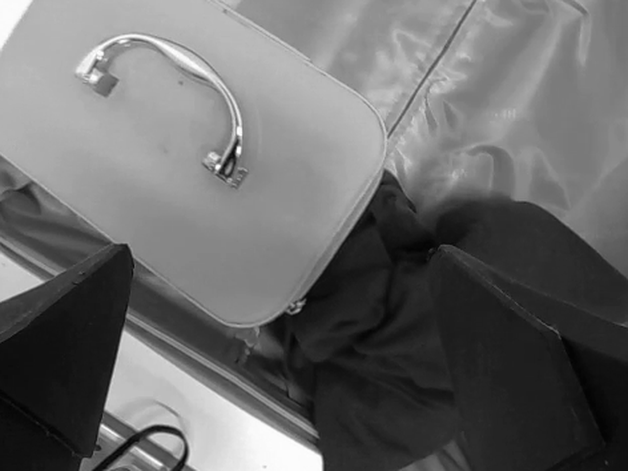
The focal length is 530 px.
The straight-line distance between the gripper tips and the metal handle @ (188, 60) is 12.3 cm.
